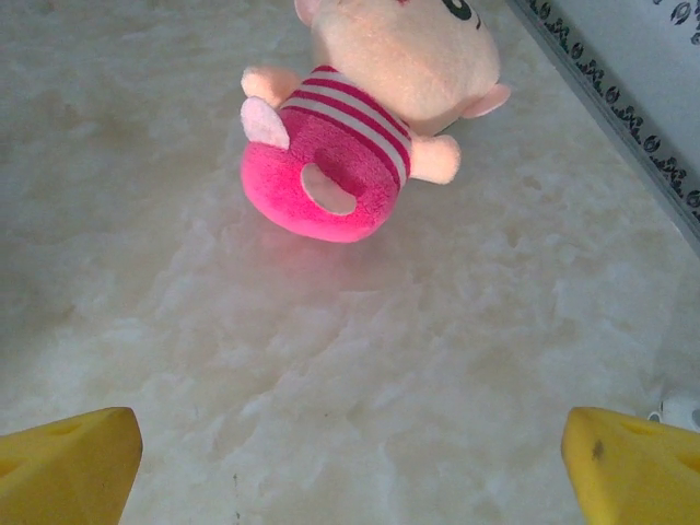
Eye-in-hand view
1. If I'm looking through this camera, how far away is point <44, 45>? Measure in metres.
Approx. 0.315 m
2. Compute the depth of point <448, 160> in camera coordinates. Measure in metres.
Approx. 0.230 m
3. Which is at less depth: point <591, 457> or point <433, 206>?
Point <591, 457>
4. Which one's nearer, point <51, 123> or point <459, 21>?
Point <459, 21>
